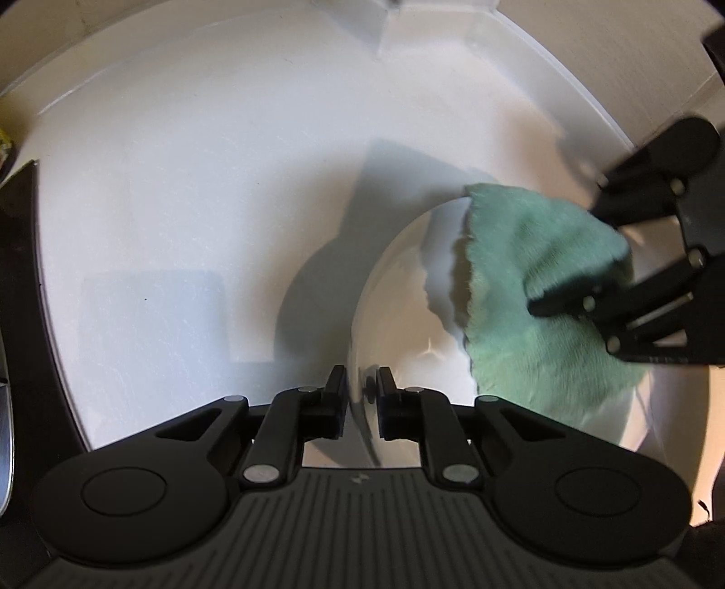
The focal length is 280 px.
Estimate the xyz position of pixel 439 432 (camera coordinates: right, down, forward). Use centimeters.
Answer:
(2.3, 3.9, 7.4)

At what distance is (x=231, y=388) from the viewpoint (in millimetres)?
146

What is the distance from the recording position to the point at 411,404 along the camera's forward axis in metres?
0.100

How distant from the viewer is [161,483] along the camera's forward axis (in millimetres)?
43

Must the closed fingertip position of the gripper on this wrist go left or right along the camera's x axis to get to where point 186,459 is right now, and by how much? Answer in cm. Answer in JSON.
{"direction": "left", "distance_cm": 4.6}

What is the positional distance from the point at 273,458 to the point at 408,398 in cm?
5.8

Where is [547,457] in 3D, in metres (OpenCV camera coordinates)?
(0.049, 0.042, 0.053)

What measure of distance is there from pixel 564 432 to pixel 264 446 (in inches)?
3.54

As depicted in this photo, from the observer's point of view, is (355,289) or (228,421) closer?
(228,421)

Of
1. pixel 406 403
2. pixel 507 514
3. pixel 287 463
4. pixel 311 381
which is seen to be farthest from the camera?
pixel 311 381

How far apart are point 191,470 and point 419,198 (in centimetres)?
19.9

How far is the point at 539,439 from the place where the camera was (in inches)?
2.69

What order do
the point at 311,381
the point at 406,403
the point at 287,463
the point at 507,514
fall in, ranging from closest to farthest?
the point at 507,514, the point at 287,463, the point at 406,403, the point at 311,381

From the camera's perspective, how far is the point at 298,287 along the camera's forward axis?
0.164m

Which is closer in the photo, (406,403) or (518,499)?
(518,499)

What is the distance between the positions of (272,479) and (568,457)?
0.251 ft

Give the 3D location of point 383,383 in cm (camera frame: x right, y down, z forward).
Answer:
(0.9, 3.6, 11.5)

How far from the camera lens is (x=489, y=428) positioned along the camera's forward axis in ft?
0.250

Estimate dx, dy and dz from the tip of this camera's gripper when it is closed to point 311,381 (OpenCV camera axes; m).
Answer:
(-0.029, 0.014, 0.027)

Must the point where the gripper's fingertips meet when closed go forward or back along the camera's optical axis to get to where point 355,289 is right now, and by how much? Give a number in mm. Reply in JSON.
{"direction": "forward", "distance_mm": 41}

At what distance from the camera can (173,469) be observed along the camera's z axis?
1.96 inches

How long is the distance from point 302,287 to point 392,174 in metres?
0.102

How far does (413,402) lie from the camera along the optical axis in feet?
0.330

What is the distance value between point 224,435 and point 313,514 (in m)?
0.041

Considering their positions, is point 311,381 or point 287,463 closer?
point 287,463

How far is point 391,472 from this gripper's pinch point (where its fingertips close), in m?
0.073

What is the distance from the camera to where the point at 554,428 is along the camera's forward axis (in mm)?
67
